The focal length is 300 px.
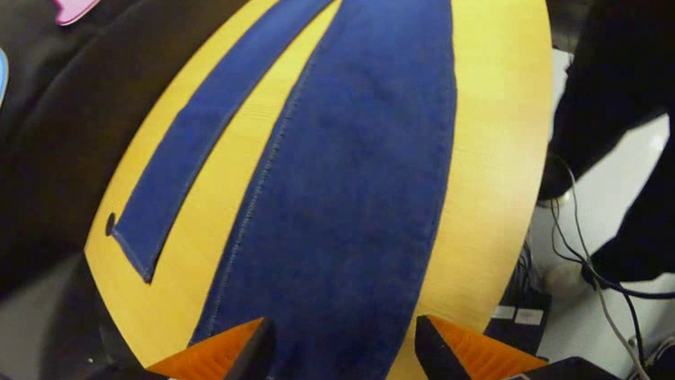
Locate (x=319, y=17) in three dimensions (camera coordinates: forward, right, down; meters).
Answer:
(0.277, -0.021, -0.224)

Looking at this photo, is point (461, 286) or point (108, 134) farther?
point (108, 134)

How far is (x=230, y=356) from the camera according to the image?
0.287 feet

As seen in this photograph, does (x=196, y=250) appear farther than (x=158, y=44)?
No

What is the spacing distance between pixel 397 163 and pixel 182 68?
39.9cm

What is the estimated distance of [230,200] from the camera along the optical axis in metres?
0.211

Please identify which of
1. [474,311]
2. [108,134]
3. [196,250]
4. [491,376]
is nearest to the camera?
[491,376]

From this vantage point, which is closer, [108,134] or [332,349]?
[332,349]

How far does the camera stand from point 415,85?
19.1cm

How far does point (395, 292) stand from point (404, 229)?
41mm

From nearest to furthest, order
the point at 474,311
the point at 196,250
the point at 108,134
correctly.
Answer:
the point at 474,311
the point at 196,250
the point at 108,134

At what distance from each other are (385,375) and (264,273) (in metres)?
0.103

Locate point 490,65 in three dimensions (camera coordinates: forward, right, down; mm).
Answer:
(175, 113, -106)

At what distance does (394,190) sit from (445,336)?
0.322ft

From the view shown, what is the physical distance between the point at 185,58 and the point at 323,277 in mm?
426

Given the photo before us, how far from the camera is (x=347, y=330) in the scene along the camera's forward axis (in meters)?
0.144

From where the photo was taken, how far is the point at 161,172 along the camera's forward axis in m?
0.265

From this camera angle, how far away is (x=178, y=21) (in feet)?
1.018

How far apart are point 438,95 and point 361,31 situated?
12.0 cm

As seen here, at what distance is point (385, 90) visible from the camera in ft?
0.650

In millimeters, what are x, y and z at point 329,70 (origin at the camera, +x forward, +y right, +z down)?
(227, -7, -116)

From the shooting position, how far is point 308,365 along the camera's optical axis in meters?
0.141

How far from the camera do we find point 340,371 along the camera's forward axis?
13.4cm
